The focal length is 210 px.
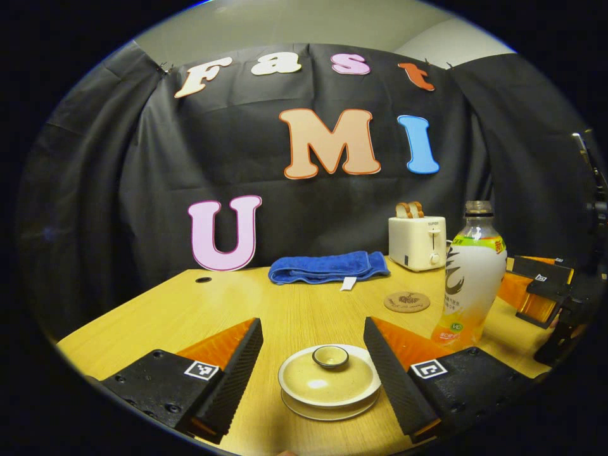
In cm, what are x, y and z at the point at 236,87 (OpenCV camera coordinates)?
(-31.5, -72.6, 67.6)

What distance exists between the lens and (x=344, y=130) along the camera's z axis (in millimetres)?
702

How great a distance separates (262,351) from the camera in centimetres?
22.4

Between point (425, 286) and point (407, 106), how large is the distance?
2.907ft

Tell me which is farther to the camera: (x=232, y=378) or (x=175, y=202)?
(x=175, y=202)

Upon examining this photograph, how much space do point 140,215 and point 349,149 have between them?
889mm

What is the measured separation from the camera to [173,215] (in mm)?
715

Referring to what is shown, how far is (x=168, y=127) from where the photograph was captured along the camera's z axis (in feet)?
2.25

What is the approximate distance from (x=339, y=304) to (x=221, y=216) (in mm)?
585

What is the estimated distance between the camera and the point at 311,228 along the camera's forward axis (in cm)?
73.5

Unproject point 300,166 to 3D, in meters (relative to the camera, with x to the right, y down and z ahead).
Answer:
(-0.014, -0.250, 0.701)

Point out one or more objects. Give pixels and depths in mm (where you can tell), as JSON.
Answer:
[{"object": "round coaster", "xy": [407, 301], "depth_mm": 323}, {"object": "cream teacup", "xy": [330, 358]}, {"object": "capless bottle", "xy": [472, 275], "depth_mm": 109}]

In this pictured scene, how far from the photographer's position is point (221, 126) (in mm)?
696

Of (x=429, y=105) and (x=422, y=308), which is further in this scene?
(x=429, y=105)

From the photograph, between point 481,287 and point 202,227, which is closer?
point 481,287

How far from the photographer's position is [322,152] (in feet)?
2.30

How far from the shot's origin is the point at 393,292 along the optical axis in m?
0.39

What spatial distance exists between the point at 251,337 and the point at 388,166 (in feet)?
2.63
